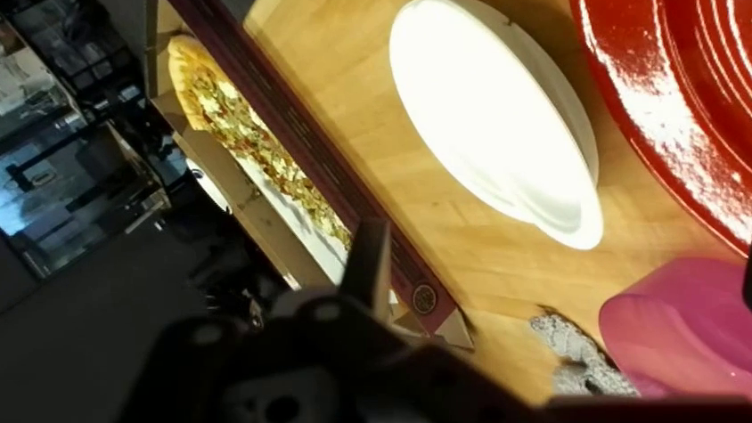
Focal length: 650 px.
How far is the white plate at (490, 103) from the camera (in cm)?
34.8
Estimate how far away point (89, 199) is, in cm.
466.9
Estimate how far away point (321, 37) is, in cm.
51.3
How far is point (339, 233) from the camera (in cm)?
76.6
